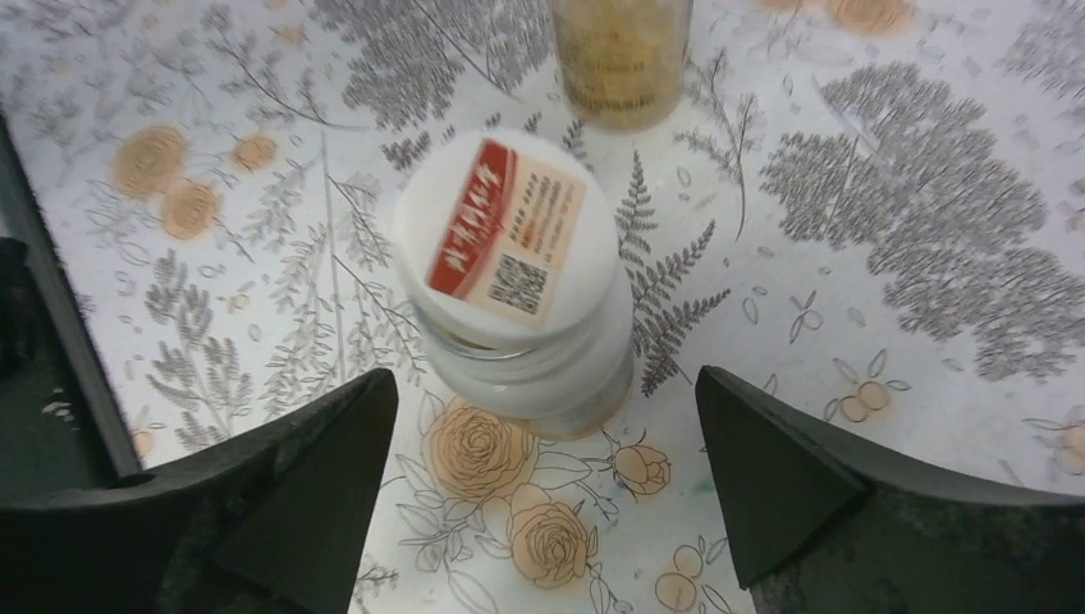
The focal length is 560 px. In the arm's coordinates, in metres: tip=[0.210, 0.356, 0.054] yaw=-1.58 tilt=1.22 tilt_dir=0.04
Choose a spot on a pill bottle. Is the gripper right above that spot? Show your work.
Pill bottle: pixel (509, 271)
Where the gripper would land: (544, 381)
Error right in the image ≈ 0.005 m, ignoring height (the point only appears left of the landing spot because of the viewpoint)
Error up in the image ≈ 0.004 m
Image right, in the arm's axes = (cos(yaw), sin(yaw)) = (cos(-1.58), sin(-1.58)) = (-0.009, -1.000)
Image up, in the arm's axes = (-sin(yaw), cos(yaw)) = (1.000, -0.009)
Move = error right × image right + error up × image up = 0.005 × (-0.009, -1.000) + 0.004 × (1.000, -0.009) = (0.004, -0.005) m
Goal = tip + move = (0.210, 0.356) + (0.004, -0.005) = (0.214, 0.351) m
Distance to move = √(0.004² + (-0.005)²) = 0.006 m
Lined up (within 0.02 m)? 0.006 < 0.02, so yes
